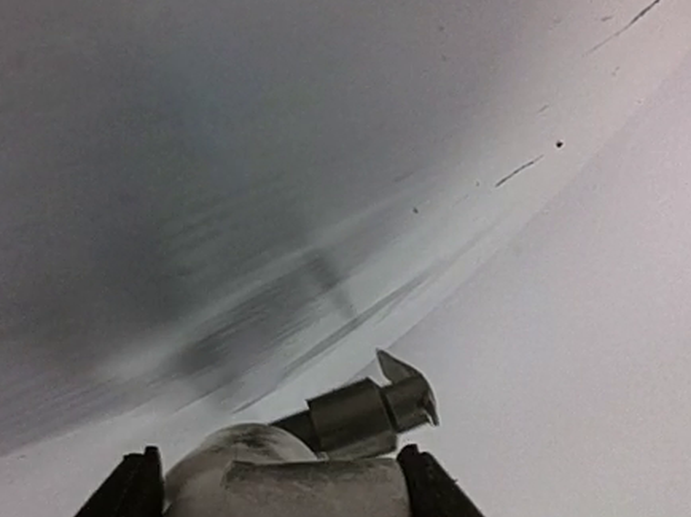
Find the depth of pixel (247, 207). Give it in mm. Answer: It's 72 mm away.
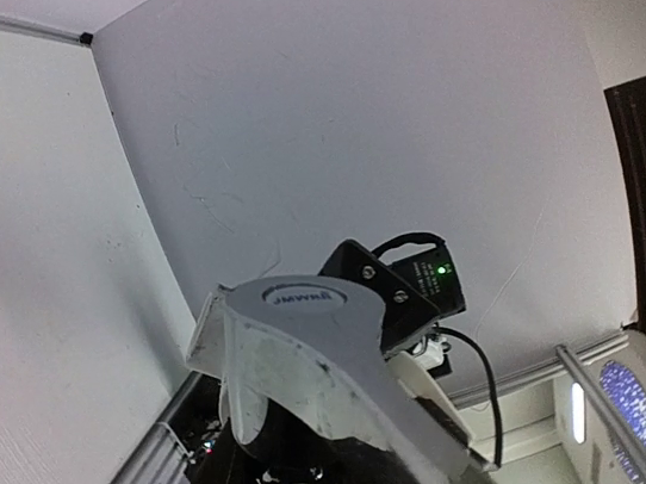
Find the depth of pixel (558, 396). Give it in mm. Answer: It's 4940 mm away.
